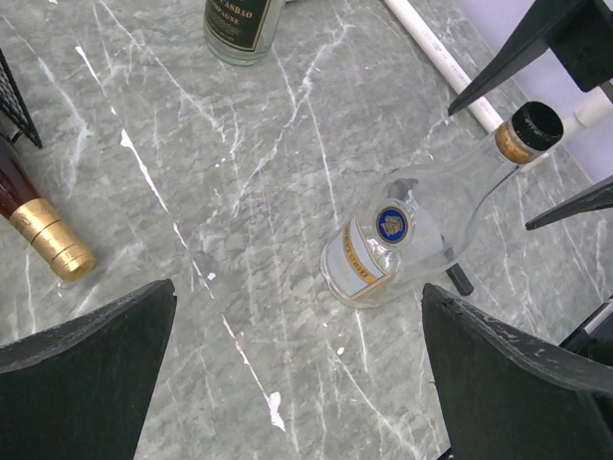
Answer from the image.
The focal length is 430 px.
Q: How far does the arm still need to advance before the fingertips are even with the gold cap at pixel (35, 219) (centimeters)?
A: about 13.1 centimetres
Q: After going 9 centimetres forward, am I still short of the wine bottle at pixel (401, 241)?
A: yes
Q: Is the separation between the black cap at pixel (536, 121) and the tool tip below 8 centimetres?
A: no
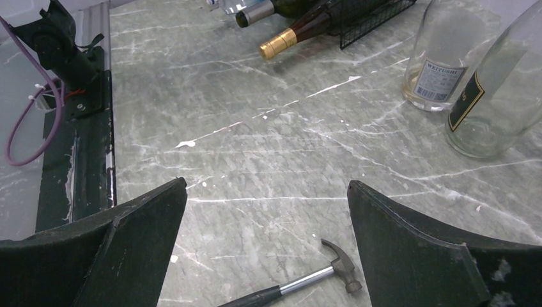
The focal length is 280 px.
Q: How far does the arm still need to advance before the fingertips are even with the dark round cap at pixel (241, 20) (centimeters)?
A: about 41.9 centimetres
Q: After going 16 centimetres forward, am I still short of the gold cap at pixel (285, 39)?
A: yes
